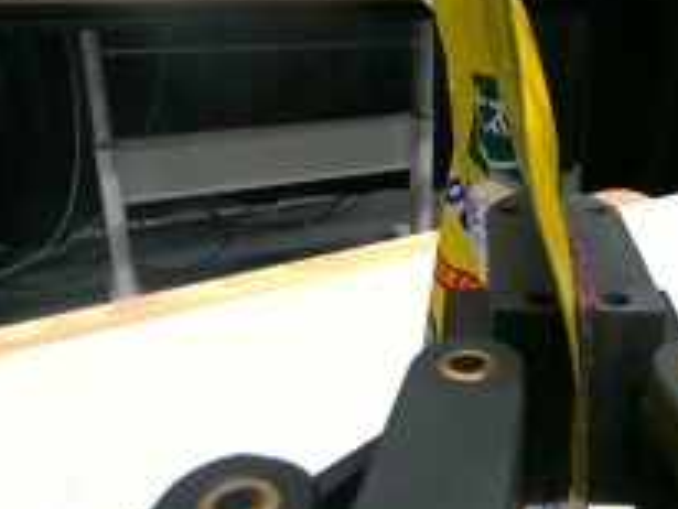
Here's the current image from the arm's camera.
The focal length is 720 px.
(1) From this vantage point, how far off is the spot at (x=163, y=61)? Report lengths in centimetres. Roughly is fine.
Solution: 174 centimetres.
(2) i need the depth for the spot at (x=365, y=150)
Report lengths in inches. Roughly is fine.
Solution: The depth is 72 inches.
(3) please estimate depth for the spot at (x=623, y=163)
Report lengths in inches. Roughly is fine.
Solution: Estimated at 57 inches.
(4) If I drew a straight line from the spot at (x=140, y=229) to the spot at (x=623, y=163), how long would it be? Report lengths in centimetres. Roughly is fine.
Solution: Straight line: 131 centimetres.
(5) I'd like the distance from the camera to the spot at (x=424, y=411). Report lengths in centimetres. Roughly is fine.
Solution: 7 centimetres from the camera.
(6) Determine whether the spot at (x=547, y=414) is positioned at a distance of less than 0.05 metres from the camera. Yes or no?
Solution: No.
